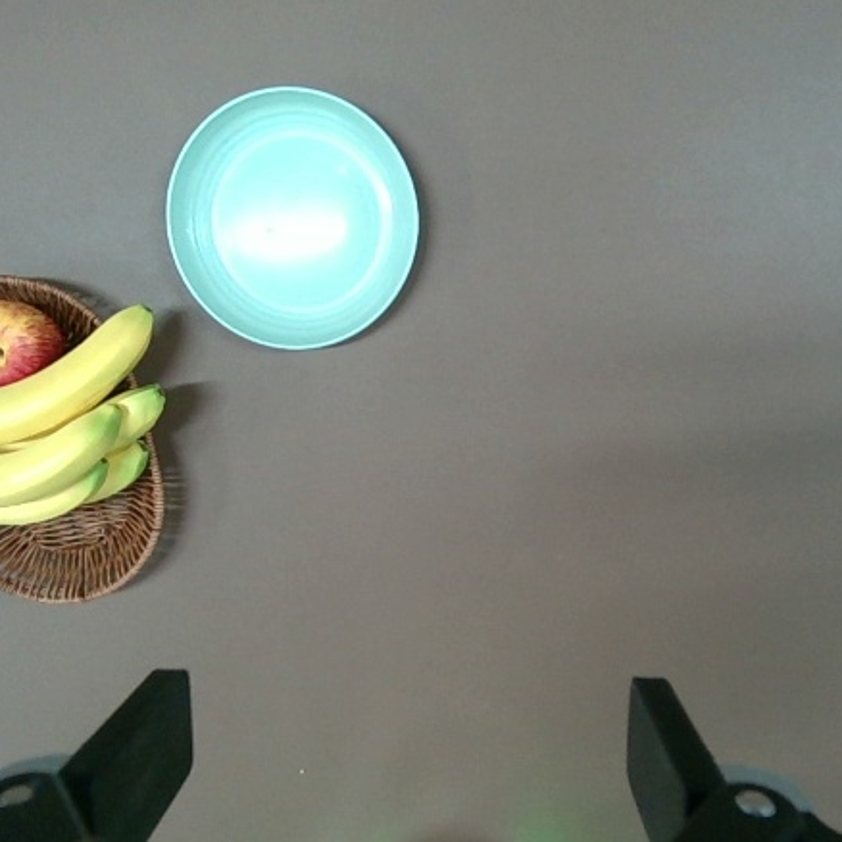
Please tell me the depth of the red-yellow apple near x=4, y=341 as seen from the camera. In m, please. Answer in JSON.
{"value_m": 0.559}
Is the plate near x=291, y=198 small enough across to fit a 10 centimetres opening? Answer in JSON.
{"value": false}
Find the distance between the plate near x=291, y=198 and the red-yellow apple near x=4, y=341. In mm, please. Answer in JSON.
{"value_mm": 243}
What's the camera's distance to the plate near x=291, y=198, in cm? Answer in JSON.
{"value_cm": 59.5}
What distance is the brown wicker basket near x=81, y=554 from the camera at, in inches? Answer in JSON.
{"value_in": 25.9}
